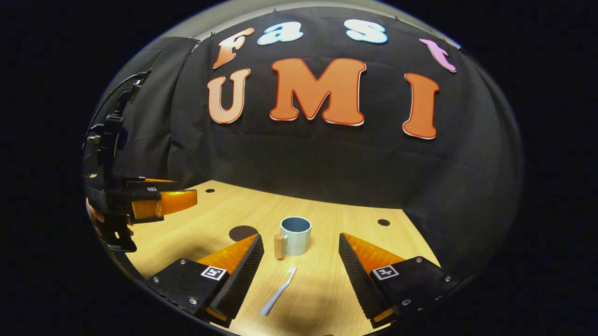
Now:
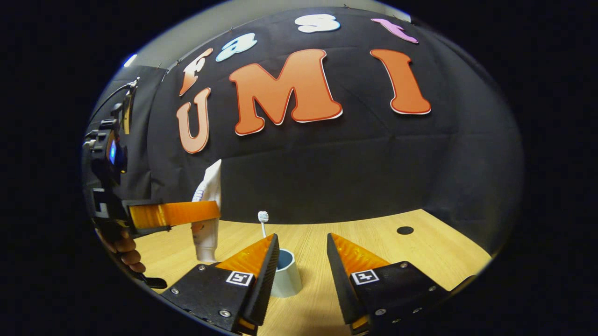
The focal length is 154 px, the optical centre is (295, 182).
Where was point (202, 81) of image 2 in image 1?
[240, 60]
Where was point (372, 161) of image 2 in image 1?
[374, 164]
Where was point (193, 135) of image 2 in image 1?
[224, 108]
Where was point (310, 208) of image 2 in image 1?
[316, 188]
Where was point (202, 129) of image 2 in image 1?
[235, 104]
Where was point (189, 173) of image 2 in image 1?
[211, 139]
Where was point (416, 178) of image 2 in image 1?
[403, 184]
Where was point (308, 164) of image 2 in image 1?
[324, 154]
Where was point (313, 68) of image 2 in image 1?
[351, 79]
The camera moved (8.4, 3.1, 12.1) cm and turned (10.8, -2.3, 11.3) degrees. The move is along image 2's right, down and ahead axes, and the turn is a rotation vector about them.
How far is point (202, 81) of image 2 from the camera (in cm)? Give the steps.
Same point in image 1: (240, 60)
Lens distortion: too large to triangulate
Estimated depth ≈ 45.6 cm
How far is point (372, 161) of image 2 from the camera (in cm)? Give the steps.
Same point in image 1: (374, 164)
Lens distortion: too large to triangulate
Estimated depth ≈ 41.9 cm
